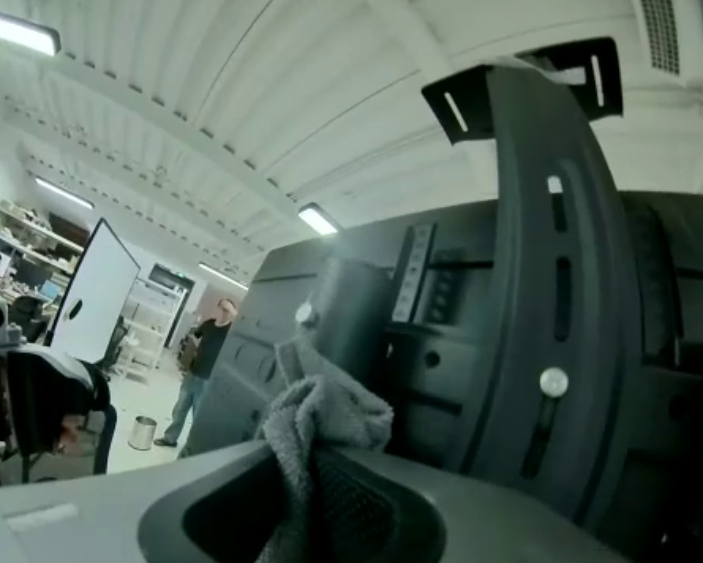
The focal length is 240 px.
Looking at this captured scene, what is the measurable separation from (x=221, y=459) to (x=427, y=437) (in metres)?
0.096

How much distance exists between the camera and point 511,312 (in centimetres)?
11.1

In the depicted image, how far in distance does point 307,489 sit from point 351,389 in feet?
0.162

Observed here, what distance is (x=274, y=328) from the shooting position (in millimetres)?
409

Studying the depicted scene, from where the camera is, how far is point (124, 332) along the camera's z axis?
8.047ft

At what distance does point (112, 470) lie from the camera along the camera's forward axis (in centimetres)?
92.6

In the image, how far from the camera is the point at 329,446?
0.281 ft

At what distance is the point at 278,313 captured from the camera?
42.4 centimetres

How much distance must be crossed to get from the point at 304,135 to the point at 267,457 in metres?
1.964

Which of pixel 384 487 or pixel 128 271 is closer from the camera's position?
pixel 384 487

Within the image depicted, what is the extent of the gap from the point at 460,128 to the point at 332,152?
1611mm

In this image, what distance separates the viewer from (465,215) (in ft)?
1.009

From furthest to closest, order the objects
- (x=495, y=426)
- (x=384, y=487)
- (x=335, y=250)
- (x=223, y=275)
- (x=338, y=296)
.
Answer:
(x=223, y=275), (x=335, y=250), (x=338, y=296), (x=495, y=426), (x=384, y=487)

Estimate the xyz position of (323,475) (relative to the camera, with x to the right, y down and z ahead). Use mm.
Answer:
(-8, 78, 78)

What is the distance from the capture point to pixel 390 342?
0.147 m

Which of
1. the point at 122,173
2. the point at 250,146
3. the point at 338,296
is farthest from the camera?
the point at 122,173

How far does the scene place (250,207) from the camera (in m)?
2.650

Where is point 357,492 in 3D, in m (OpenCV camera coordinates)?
(0.005, 0.070, 0.063)

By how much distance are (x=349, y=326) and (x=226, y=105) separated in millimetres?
2073

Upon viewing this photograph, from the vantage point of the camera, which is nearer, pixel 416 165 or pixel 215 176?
pixel 416 165

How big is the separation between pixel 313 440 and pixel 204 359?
7.853 feet

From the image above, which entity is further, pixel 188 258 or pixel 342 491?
pixel 188 258

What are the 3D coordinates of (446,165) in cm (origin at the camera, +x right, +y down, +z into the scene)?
(65.4, -78.8, 158.4)
